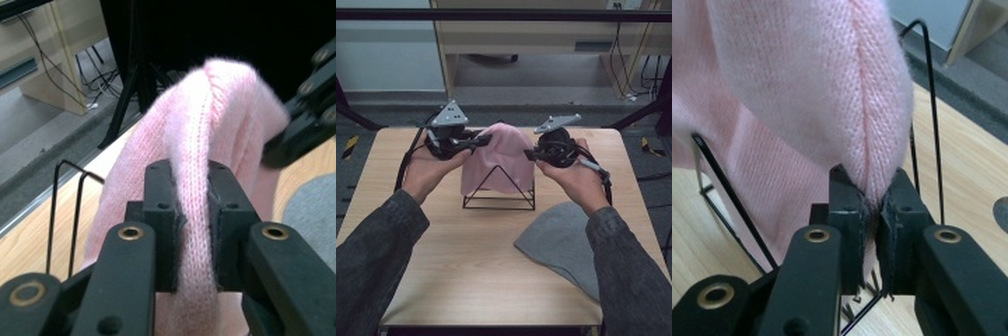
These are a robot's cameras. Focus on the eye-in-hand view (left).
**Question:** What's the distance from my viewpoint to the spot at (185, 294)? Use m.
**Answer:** The spot at (185, 294) lies at roughly 0.081 m from the camera.

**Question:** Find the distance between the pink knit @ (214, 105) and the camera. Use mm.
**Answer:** From where the picture was taken, the pink knit @ (214, 105) is about 110 mm away.

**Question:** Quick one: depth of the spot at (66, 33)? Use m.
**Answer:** In this image, the depth of the spot at (66, 33) is roughly 1.420 m.

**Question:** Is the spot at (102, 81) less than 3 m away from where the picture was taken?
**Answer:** Yes

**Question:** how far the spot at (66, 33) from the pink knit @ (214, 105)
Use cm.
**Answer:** The segment joining the spot at (66, 33) and the pink knit @ (214, 105) has a length of 153.4 cm.

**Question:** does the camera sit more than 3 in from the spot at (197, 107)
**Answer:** Yes

